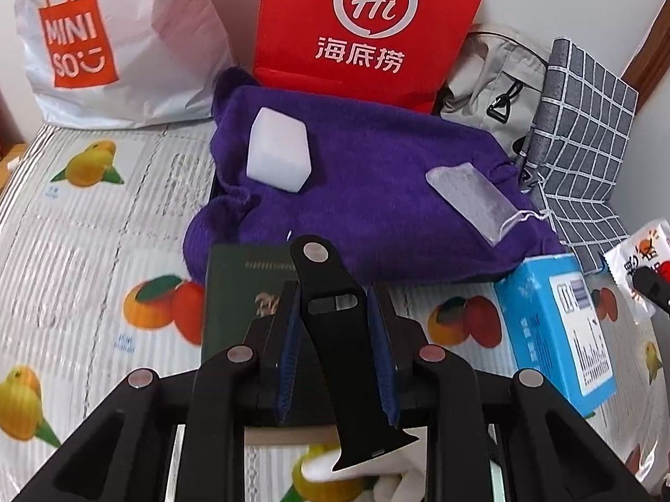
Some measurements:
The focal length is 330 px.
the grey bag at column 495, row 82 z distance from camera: 38.0 cm
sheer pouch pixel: column 474, row 200
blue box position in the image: column 559, row 329
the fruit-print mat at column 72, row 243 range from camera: 22.0 cm
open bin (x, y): not in view
